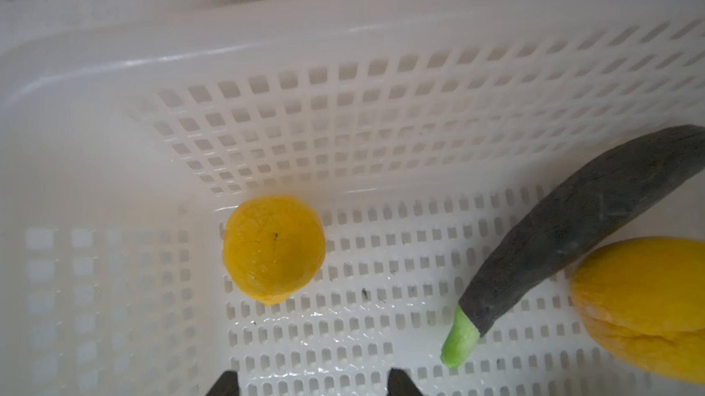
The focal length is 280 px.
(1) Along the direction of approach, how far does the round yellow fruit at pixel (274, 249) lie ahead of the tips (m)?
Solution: 0.052 metres
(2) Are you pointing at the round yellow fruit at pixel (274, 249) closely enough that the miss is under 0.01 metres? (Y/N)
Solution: N
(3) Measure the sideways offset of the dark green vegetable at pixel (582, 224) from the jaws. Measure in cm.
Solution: right by 13.7 centimetres
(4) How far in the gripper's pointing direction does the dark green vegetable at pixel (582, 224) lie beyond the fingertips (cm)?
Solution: 6.5 centimetres
